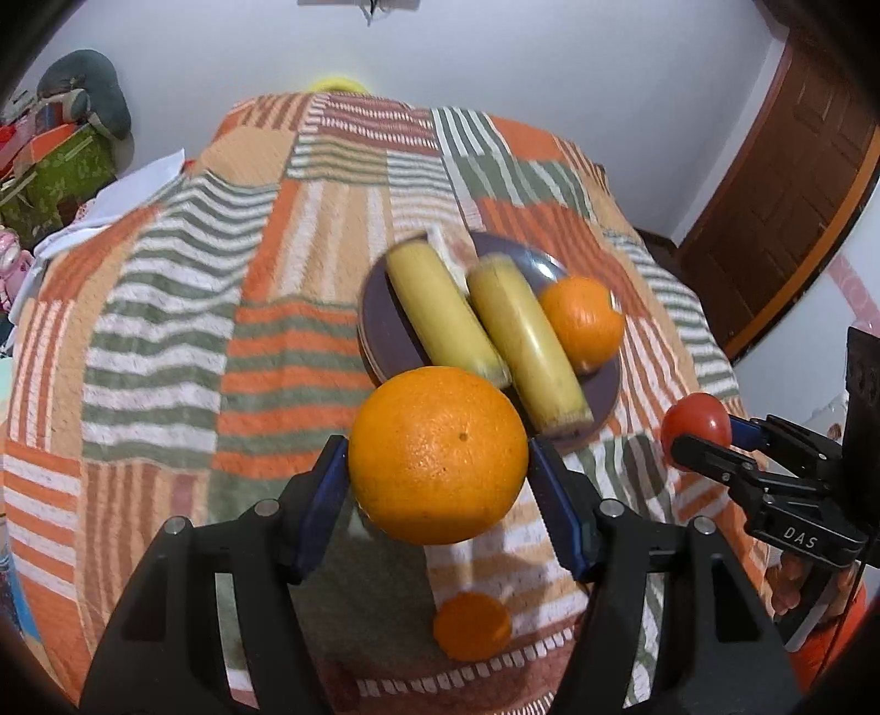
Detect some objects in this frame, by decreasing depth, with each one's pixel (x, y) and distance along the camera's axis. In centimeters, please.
yellow round object: [333, 83], 85.5 cm
dark purple plate: [390, 346], 19.6 cm
yellow corn cob: [447, 328], 19.0 cm
yellow corn cob: [551, 394], 17.3 cm

